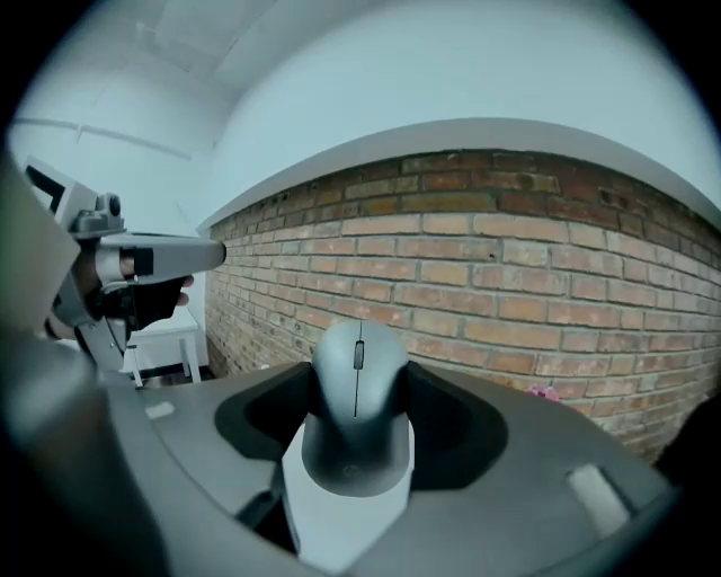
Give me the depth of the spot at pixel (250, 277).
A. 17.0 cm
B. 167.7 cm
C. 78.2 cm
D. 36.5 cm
C. 78.2 cm

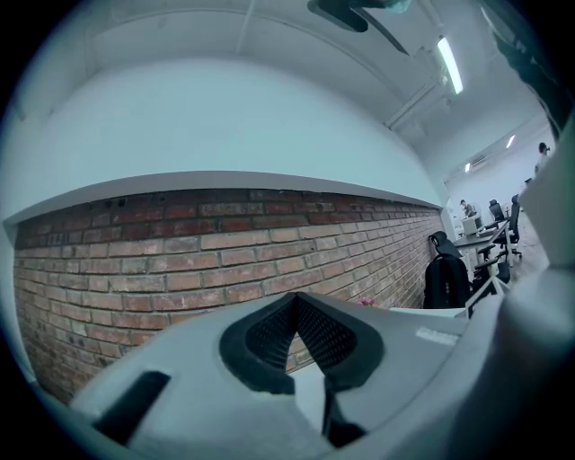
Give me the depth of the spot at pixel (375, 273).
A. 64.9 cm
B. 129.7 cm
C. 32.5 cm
A. 64.9 cm

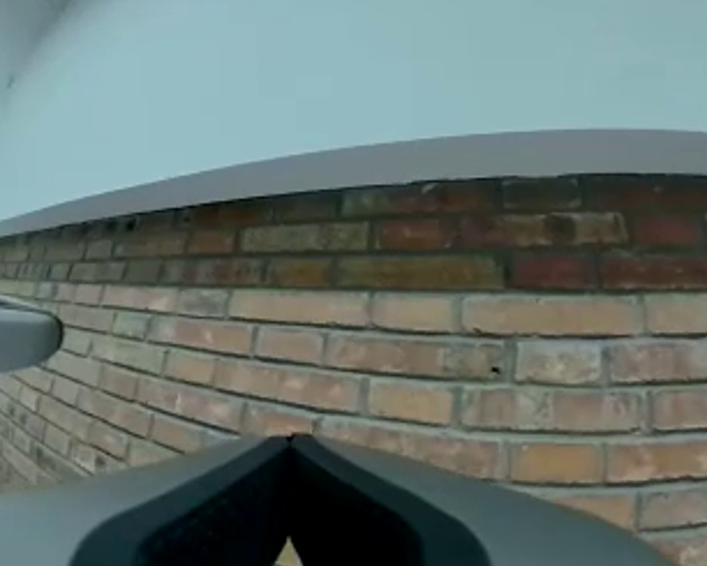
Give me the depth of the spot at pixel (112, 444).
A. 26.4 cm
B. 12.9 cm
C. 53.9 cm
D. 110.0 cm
C. 53.9 cm

